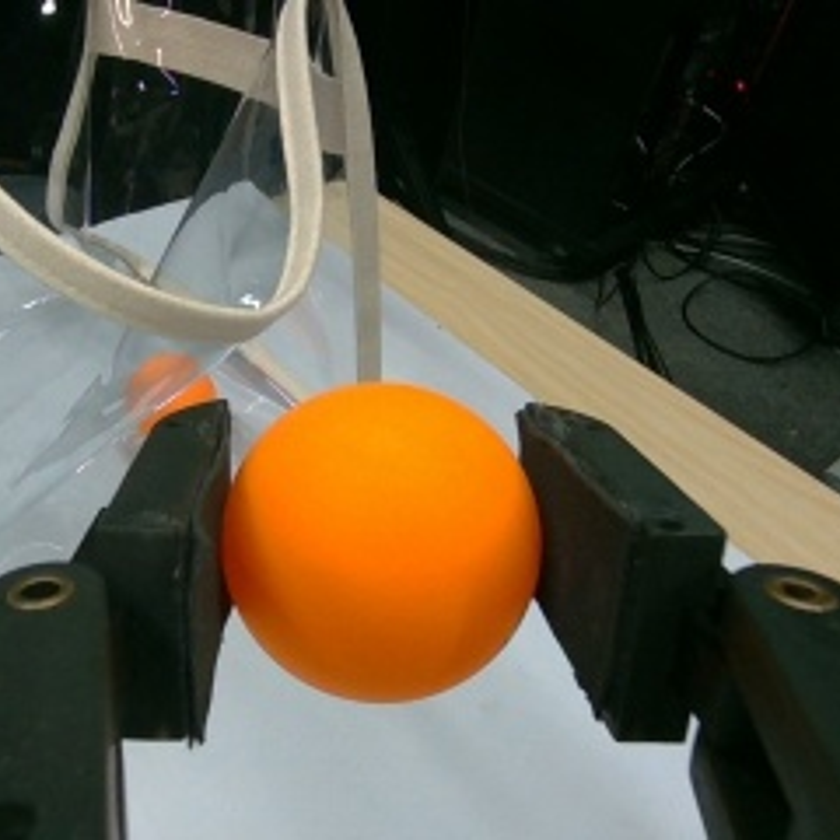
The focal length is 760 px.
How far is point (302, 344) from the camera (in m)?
0.417
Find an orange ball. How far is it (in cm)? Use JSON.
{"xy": [379, 519], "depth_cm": 8.2}
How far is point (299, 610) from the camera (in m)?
0.084
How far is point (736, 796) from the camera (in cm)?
6.5
